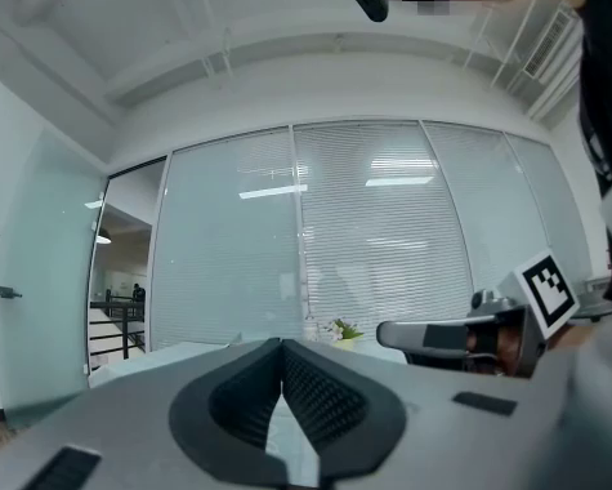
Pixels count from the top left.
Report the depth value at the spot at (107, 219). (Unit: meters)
In this image, the depth of the spot at (107, 219) is roughly 1.925 m.

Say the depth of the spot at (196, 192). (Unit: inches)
From where the picture was taken, the spot at (196, 192) is about 51.8 in away.

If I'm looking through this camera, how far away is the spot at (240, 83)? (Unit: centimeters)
The spot at (240, 83) sits 161.8 cm from the camera.

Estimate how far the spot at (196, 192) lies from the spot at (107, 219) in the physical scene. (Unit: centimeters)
Taking depth into account, the spot at (107, 219) and the spot at (196, 192) are 205.5 cm apart.

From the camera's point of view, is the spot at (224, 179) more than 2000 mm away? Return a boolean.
False

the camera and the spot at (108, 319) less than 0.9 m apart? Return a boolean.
False

